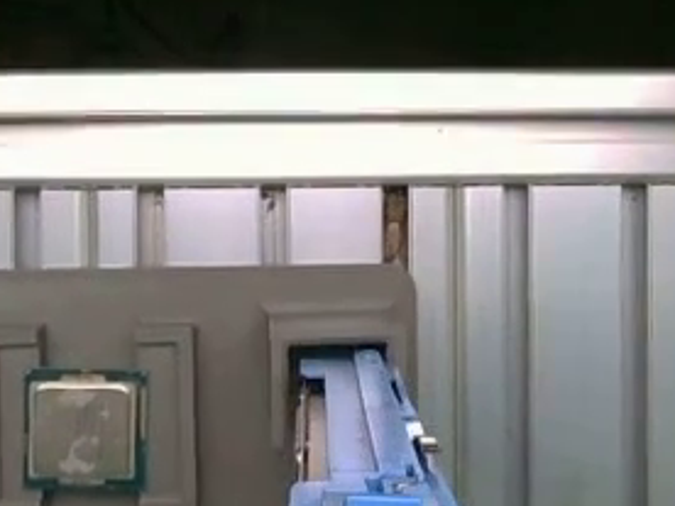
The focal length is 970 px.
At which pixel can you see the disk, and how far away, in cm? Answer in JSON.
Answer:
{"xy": [360, 429], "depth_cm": 20.3}

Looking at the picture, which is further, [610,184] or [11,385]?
[610,184]

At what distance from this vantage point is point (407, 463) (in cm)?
18.1

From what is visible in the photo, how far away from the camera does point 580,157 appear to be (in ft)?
1.051

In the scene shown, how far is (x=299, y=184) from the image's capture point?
0.316m

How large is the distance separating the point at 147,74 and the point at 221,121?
28 millimetres

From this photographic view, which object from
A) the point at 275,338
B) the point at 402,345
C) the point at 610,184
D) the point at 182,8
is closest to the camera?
the point at 275,338

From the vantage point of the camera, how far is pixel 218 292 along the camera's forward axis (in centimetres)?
30.8

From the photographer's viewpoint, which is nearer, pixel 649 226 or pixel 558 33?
pixel 649 226

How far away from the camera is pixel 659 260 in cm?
32.4

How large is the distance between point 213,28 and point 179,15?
43mm

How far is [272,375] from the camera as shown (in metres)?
0.286

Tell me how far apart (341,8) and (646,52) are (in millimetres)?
372

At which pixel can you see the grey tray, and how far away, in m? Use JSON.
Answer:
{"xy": [211, 306], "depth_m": 0.307}

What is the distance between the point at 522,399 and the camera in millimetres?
325

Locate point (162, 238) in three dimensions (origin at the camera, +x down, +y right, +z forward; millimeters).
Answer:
(-5, -57, 314)

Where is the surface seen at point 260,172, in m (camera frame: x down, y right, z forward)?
(-0.026, -0.025, 0.315)

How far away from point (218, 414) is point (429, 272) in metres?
0.082

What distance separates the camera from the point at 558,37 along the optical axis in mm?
1151
